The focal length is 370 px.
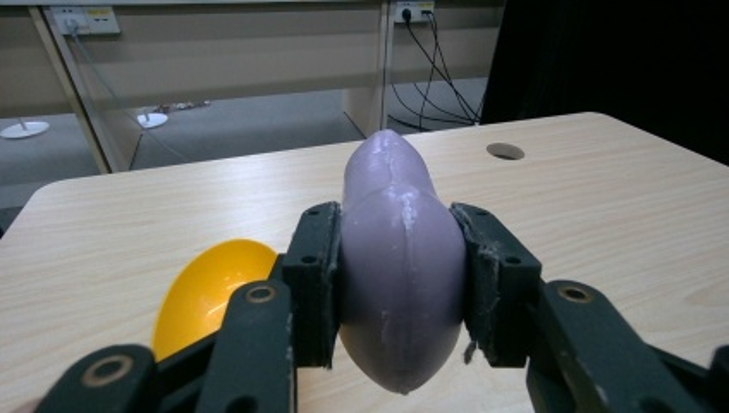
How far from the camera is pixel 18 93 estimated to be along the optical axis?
149.1 cm

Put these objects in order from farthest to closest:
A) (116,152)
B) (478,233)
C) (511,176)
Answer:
1. (116,152)
2. (511,176)
3. (478,233)

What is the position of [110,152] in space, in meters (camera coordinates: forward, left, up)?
(1.800, 1.227, 0.260)

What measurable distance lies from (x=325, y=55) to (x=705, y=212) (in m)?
1.682

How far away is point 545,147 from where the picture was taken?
524 mm

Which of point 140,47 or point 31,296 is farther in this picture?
point 140,47

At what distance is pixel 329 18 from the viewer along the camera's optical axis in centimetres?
173.0

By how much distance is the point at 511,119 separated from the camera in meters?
1.674

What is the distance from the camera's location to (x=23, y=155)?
6.583 feet

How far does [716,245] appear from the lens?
13.90 inches

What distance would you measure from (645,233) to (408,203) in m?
0.392

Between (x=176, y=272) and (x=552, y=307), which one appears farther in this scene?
(x=176, y=272)

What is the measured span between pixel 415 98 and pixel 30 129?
2.373 metres

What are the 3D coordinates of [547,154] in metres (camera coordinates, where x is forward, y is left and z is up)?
(0.506, -0.253, 0.070)

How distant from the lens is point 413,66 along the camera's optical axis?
6.302 ft

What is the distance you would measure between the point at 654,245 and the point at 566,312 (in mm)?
375

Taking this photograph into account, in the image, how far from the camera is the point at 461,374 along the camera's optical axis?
233 millimetres

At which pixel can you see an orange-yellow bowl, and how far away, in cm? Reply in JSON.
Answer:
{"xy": [207, 286], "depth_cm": 23.2}
